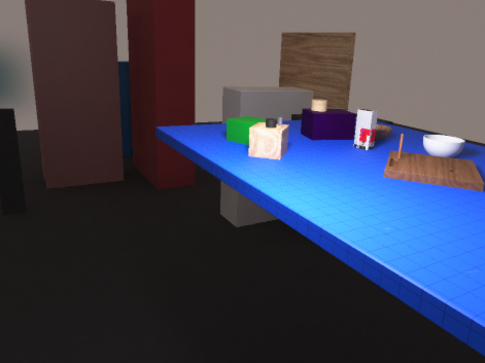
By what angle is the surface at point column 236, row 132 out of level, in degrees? 90
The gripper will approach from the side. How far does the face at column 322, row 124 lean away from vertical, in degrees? 0
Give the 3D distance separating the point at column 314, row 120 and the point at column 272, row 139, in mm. 235
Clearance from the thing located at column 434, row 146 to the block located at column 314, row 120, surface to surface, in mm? 178
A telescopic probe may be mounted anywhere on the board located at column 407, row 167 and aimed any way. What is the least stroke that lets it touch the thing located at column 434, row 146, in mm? 42
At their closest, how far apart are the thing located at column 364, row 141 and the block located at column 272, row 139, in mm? 185
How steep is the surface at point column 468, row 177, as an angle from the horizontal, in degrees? 2
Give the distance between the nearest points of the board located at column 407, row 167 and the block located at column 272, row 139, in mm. 209
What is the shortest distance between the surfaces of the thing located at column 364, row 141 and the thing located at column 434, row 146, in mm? 111
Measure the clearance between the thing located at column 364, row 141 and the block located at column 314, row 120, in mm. 70
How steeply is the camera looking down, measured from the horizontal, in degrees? 18
